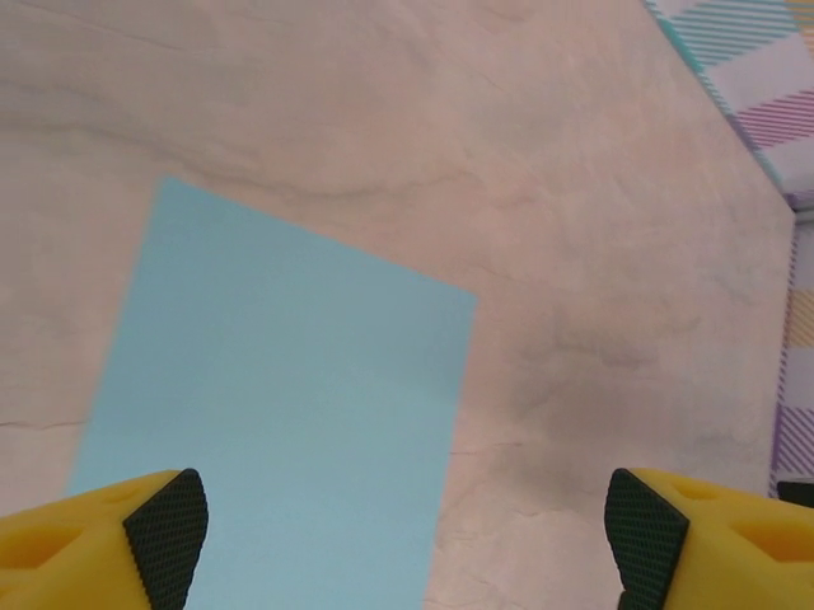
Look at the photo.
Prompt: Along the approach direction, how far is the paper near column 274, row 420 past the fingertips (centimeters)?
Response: 12.7 cm

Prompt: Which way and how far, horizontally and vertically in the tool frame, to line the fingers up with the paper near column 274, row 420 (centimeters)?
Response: 6.2 cm left; 8.4 cm down

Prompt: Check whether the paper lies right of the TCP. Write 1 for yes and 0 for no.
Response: 0

